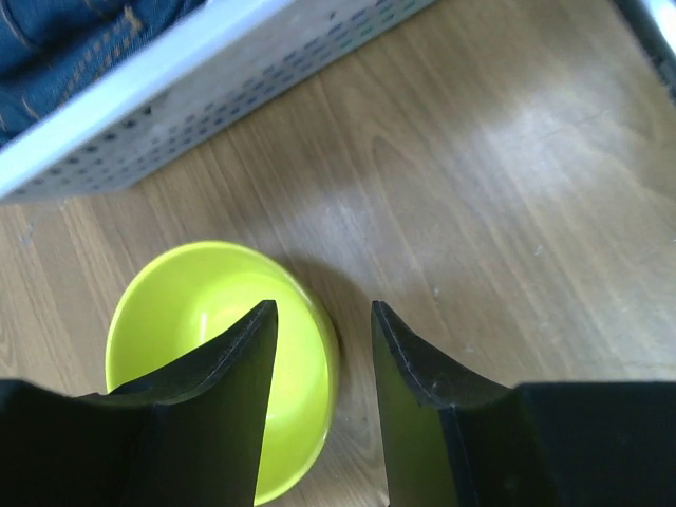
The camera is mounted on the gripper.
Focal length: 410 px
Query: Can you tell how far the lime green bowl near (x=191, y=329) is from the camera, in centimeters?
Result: 21.8 cm
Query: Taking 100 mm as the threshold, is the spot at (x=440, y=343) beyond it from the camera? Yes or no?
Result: yes
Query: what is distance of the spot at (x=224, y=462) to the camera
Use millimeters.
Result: 80 mm
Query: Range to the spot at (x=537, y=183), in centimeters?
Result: 18.5 cm
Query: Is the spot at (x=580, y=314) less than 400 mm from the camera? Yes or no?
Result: yes
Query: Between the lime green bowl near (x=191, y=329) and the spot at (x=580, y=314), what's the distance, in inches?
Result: 7.4 in
